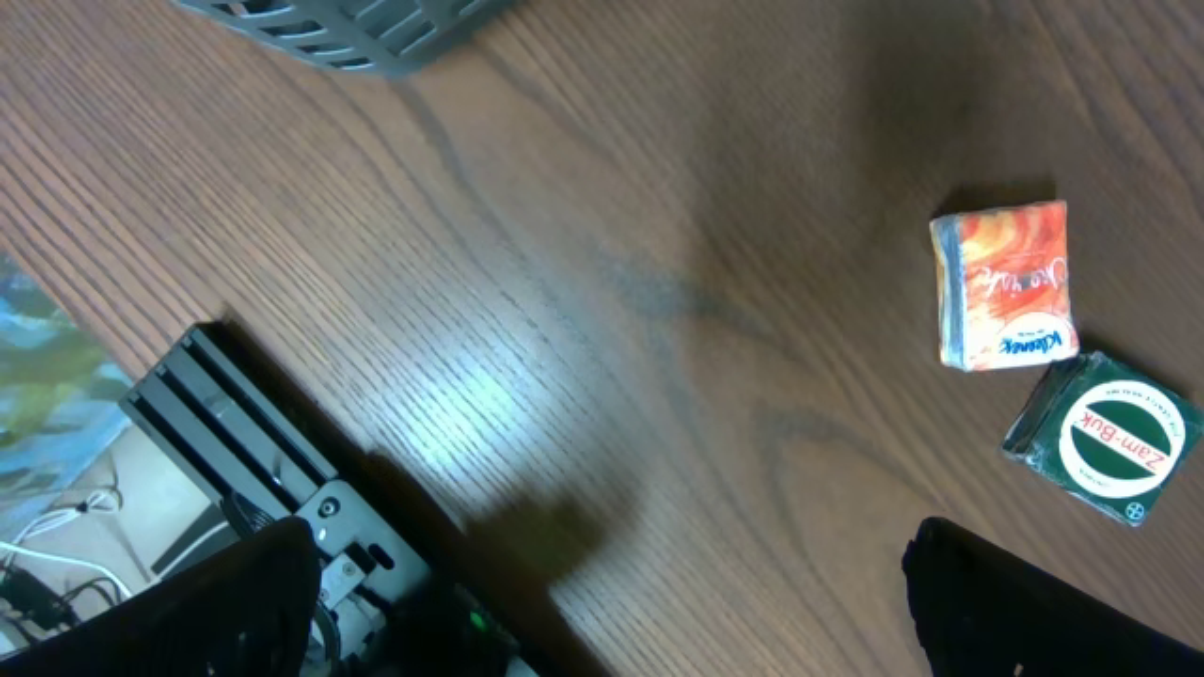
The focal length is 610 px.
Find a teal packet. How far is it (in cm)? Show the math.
Location: (1105, 431)
Edge pixels: (1070, 491), (1139, 375)
Size in the image = √((1139 − 1070)² + (491 − 375)²) = 135 px
Actual size ≈ 6.2 cm
Distance from the camera = focal length × actual size / size in the image = 610 × 6.2 / 135 = 28.0 cm
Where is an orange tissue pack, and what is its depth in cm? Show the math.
Location: (1001, 247)
Edge pixels: (997, 212), (1010, 366)
Size in the image = √((1010 − 997)² + (366 − 212)²) = 155 px
Actual size ≈ 7.0 cm
Distance from the camera = focal length × actual size / size in the image = 610 × 7.0 / 155 = 27.5 cm
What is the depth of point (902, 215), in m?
0.30
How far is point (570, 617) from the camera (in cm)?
32.4
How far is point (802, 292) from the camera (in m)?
0.31
